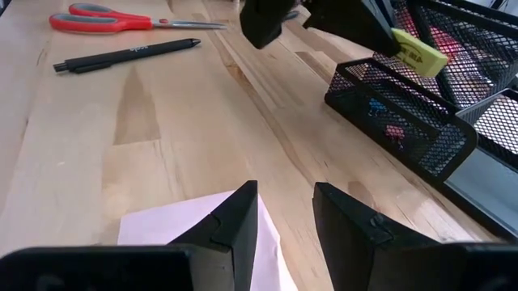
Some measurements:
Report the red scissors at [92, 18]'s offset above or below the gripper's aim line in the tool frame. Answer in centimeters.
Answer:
up: 8.7 centimeters
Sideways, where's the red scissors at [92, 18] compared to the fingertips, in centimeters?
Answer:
left: 20.6 centimeters
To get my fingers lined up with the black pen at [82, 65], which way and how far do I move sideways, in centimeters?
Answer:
left: 17.2 centimeters
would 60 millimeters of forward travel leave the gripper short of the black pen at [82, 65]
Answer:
yes
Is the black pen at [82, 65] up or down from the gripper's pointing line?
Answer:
up
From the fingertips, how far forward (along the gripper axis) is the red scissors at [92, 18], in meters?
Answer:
approximately 0.230 meters
